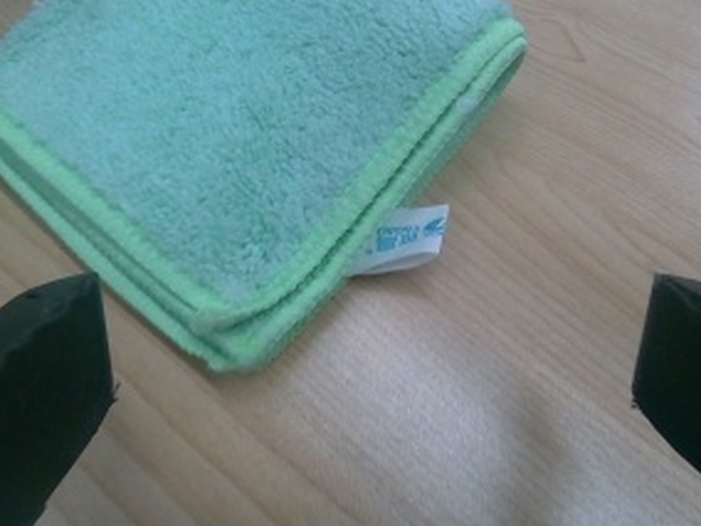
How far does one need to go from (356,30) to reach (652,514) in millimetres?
130

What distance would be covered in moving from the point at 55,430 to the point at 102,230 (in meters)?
0.068

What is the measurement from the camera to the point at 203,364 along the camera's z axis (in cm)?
12.8

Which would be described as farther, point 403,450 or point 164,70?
point 164,70

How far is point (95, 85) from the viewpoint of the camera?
0.141 meters

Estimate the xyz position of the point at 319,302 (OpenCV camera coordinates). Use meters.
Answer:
(-0.008, 0.009, 0.127)

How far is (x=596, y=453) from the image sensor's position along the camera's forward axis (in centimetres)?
12.0

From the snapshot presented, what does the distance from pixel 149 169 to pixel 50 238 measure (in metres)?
0.039

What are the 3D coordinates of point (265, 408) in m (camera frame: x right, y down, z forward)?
(-0.020, 0.034, 0.124)

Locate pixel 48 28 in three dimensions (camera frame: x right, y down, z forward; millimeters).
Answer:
(-89, -69, 152)

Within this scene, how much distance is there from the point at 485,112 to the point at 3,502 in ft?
0.487

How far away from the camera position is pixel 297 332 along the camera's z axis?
0.128 m

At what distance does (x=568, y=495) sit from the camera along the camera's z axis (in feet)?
0.383

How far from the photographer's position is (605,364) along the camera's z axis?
0.425ft

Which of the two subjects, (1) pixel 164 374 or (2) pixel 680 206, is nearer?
(1) pixel 164 374

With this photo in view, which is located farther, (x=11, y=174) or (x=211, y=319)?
(x=11, y=174)

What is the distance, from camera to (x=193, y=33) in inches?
5.75

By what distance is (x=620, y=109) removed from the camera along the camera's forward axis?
0.165 metres

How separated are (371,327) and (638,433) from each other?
0.064 m

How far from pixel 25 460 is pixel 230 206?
0.247 feet

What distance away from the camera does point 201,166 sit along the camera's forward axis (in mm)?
131
